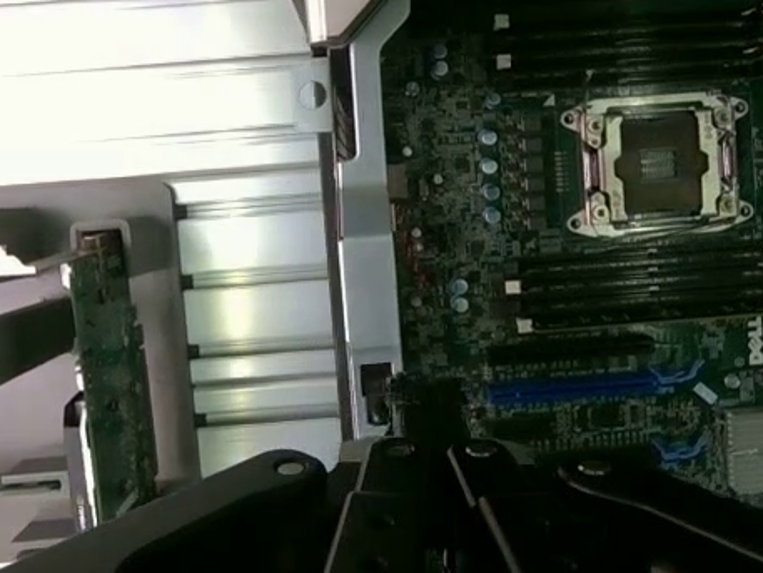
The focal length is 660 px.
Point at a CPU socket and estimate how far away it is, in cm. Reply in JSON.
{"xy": [660, 152], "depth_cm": 35.0}
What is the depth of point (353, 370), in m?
0.205
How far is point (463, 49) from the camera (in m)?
0.348
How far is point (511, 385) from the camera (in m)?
0.352
